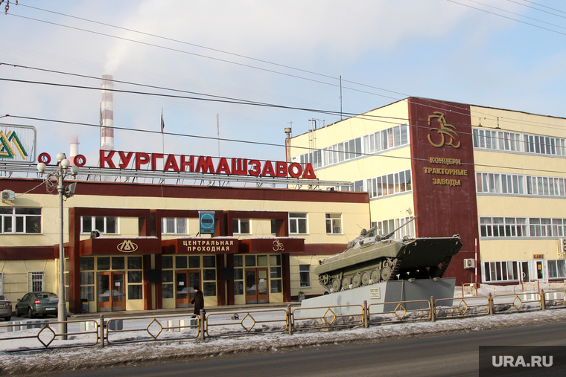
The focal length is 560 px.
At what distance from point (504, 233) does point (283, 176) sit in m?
18.3

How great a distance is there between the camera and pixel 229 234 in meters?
34.2

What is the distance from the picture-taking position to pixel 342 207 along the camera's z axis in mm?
42094

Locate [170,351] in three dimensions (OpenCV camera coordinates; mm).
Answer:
(-3143, 4543, 15695)

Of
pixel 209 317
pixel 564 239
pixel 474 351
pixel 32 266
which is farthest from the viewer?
pixel 564 239

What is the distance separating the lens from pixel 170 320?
60.7 ft

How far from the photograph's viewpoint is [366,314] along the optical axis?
65.2 ft

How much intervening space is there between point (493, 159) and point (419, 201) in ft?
27.9

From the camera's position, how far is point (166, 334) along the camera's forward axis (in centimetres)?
1772

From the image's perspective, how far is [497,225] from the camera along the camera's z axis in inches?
1734

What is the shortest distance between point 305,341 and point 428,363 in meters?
5.24

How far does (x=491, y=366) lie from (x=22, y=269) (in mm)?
26849

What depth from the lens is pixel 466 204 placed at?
141 ft

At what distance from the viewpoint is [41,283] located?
3178 centimetres

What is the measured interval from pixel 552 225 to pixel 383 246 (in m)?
27.8

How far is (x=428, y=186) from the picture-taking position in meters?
41.5

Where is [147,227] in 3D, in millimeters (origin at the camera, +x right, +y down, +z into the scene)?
(-7575, 2170, 31578)

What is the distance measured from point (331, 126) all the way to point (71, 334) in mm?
36002

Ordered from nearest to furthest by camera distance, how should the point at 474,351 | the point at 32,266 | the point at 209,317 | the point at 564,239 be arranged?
the point at 474,351
the point at 209,317
the point at 32,266
the point at 564,239

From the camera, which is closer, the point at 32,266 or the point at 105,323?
the point at 105,323

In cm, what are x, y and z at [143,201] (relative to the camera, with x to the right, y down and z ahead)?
(-860, 83, 3469)

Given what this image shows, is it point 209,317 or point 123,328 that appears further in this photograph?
point 209,317

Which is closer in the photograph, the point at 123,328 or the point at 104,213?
the point at 123,328
